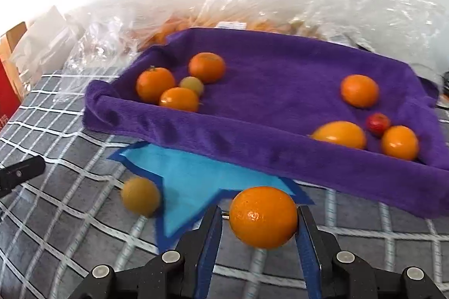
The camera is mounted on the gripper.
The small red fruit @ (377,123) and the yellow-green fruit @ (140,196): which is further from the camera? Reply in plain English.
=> The small red fruit is the more distant one.
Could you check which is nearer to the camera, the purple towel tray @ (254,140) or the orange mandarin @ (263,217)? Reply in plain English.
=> That would be the orange mandarin.
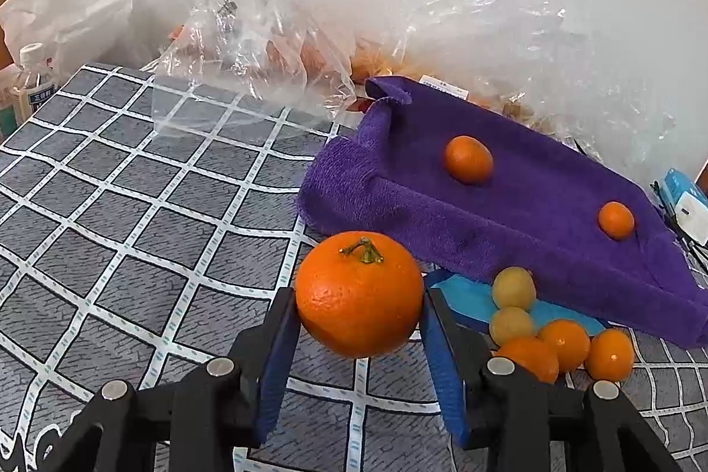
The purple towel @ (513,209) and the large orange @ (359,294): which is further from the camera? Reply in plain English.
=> The purple towel is the more distant one.
